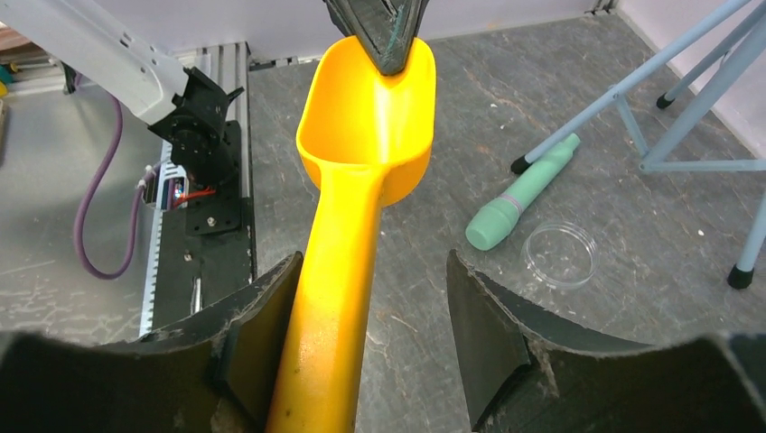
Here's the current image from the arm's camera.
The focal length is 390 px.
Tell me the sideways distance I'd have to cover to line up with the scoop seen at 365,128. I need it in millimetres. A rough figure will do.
7 mm to the left.
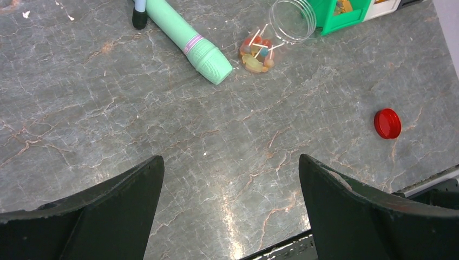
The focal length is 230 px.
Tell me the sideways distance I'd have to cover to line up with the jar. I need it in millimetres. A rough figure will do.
70 mm to the right.
